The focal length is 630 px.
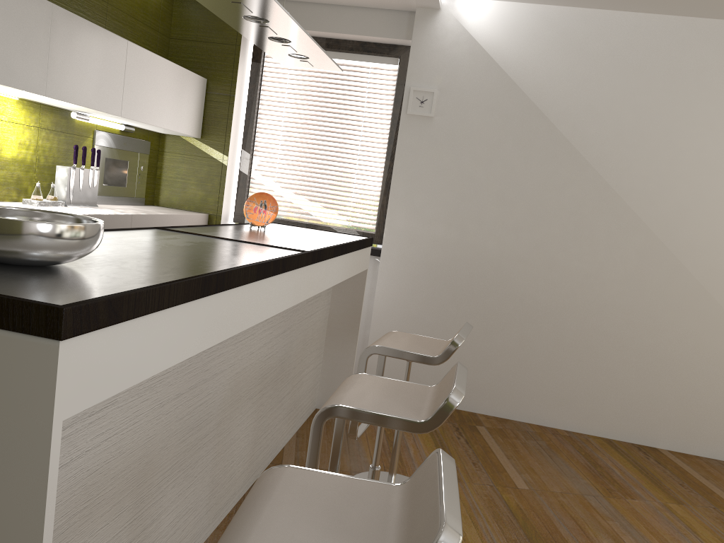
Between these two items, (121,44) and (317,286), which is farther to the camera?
(121,44)

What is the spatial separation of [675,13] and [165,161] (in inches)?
142

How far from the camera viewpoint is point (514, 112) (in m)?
4.14

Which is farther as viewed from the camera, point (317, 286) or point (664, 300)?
point (664, 300)

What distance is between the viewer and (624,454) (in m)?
3.96

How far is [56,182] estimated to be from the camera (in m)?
3.54

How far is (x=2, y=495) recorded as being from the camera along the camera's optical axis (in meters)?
1.04

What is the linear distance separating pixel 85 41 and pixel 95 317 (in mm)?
2654

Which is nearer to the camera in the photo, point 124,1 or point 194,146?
point 124,1

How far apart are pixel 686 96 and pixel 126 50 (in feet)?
11.2

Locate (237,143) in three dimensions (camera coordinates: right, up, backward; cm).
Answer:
(-95, 98, -477)

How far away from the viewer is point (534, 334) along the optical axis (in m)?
4.24

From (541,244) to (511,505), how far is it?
1.81m

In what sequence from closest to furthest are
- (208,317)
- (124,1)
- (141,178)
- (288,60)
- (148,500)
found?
(208,317), (148,500), (288,60), (124,1), (141,178)

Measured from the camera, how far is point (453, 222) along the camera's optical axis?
427cm

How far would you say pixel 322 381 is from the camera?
398 cm

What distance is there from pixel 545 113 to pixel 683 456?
2406 mm

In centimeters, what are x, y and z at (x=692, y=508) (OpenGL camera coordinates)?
(174, -124, -330)

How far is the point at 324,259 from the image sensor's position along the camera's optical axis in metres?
2.67

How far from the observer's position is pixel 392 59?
4.53 meters

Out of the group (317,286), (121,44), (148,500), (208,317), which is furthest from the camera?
(121,44)

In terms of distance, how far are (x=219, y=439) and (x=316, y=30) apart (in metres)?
3.13

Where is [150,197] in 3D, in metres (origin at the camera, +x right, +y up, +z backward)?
(-1.60, 0.56, -4.73)
